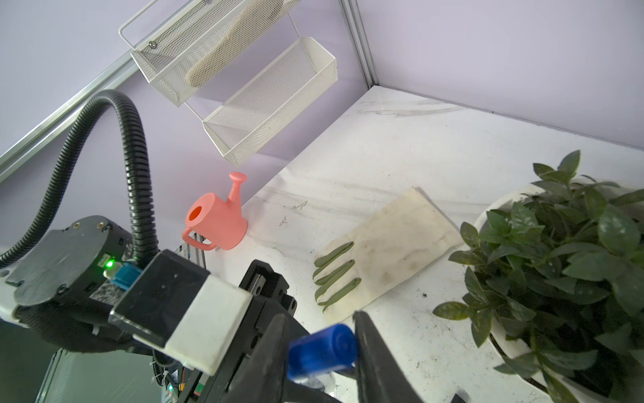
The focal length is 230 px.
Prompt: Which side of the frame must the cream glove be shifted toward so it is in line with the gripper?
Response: Left.

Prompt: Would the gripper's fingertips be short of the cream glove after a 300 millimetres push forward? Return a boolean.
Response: False

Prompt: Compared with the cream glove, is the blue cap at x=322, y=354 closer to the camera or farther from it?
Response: Closer.

